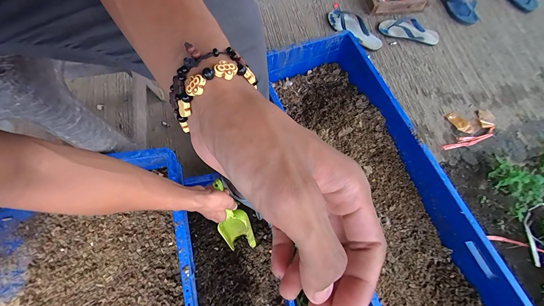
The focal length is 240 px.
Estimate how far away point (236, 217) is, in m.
0.542
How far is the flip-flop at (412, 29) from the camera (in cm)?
100.2
